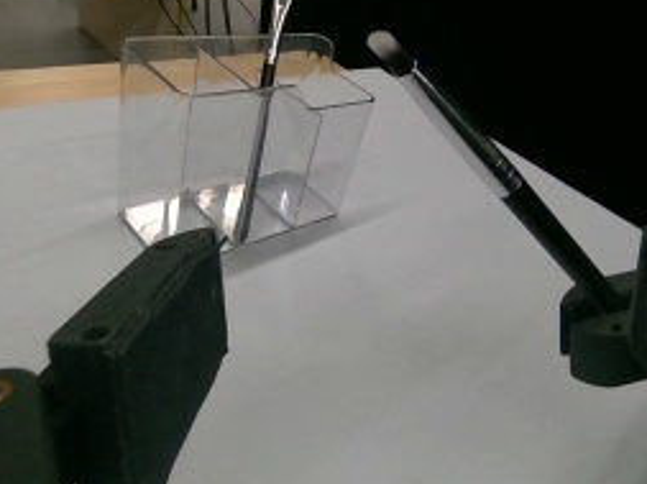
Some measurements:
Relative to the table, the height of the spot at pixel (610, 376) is 103mm.
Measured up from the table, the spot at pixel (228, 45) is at 96mm.
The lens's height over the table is 207mm.
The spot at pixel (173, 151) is 70mm above the table.
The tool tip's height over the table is 141mm.
